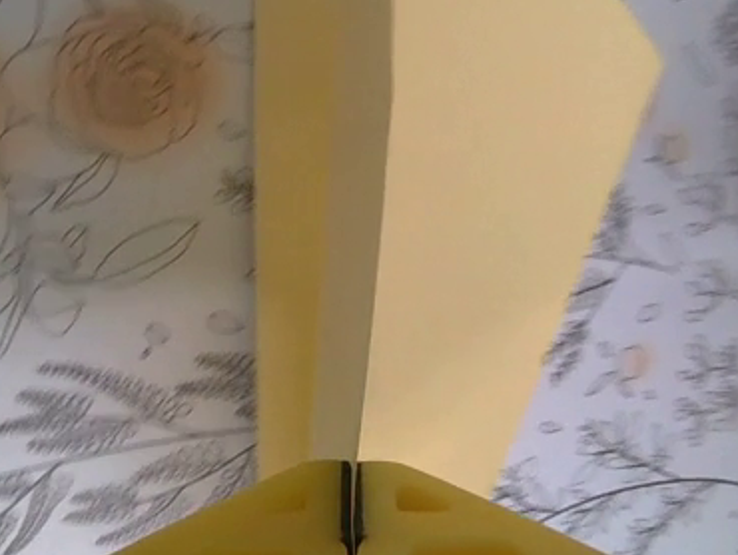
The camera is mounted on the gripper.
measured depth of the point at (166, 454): 0.150m
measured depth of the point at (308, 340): 0.158m
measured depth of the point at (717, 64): 0.200m
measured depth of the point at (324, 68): 0.150m
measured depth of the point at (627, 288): 0.197m
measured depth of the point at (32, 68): 0.128m
